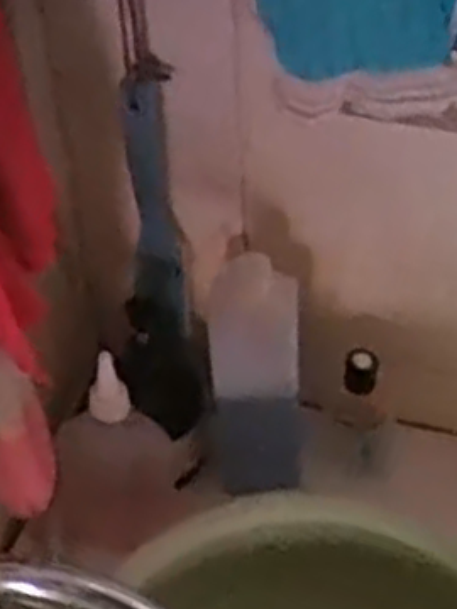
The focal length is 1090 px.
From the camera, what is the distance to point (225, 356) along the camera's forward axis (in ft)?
2.394

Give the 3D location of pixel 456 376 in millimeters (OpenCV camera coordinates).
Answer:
(169, 53, 804)

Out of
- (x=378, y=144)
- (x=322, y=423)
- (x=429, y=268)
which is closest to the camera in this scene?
(x=378, y=144)

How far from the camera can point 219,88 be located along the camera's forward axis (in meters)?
0.684

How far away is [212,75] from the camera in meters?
0.676

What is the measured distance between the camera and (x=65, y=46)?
66.4cm

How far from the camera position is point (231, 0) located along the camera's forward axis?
2.032 feet

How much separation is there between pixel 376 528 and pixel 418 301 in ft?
0.646

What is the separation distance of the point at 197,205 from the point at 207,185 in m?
0.019

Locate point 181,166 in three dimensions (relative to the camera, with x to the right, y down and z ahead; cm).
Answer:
(-3.1, -9.4, 73.8)

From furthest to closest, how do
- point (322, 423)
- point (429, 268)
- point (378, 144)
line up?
point (322, 423)
point (429, 268)
point (378, 144)

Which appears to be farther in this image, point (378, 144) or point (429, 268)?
point (429, 268)

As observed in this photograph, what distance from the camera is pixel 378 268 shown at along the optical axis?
75.7 cm

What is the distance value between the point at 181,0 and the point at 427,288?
0.266 metres

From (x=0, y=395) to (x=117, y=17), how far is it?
0.778 ft

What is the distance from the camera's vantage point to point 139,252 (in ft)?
2.469

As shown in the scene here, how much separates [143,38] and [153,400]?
249 mm

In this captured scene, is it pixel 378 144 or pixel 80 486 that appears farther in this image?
pixel 80 486

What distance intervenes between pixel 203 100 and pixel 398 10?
0.641 feet

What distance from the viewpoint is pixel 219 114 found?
699 mm

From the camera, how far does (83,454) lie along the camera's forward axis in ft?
2.477

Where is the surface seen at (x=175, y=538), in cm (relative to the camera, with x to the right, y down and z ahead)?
(-3.2, 14.1, 65.3)
